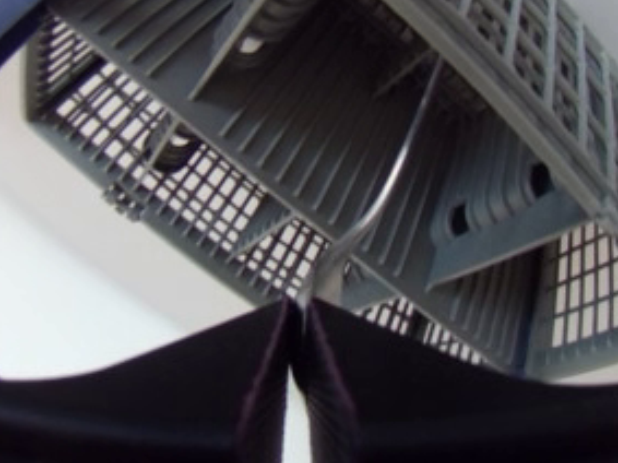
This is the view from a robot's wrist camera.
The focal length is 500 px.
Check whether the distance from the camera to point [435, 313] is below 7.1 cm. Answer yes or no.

no

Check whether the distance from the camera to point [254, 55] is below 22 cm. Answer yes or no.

yes

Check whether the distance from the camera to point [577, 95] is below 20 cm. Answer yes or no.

yes

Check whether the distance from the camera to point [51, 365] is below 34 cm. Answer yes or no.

no

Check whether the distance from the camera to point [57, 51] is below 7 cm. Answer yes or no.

no

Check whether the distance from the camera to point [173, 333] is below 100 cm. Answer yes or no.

yes

